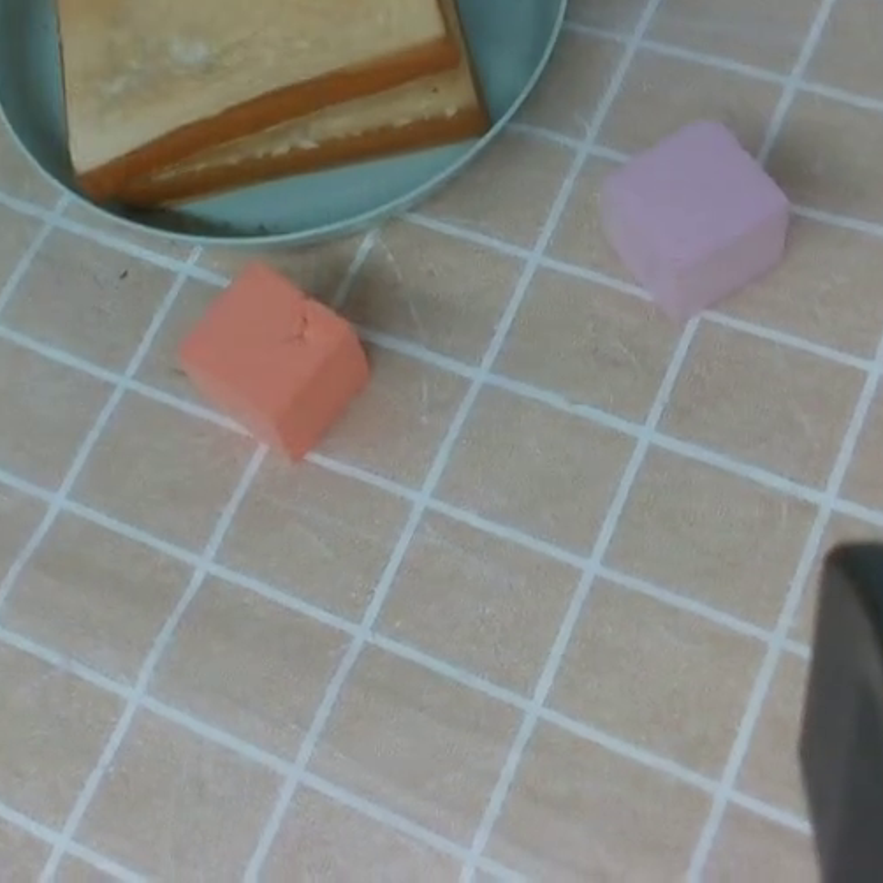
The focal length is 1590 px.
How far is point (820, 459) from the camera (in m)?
0.414
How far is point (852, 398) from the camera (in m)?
0.420
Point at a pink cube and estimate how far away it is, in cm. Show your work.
Position in the image: (695, 203)
Edge pixels: (652, 148), (742, 287)
Apparent size = √((742 - 652)² + (287 - 148)²) = 166 px
Physical size ≈ 4.5 cm
Depth = focal length · physical size / apparent size = 1590 · 4.5 / 166 = 43.1 cm
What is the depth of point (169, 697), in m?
0.418
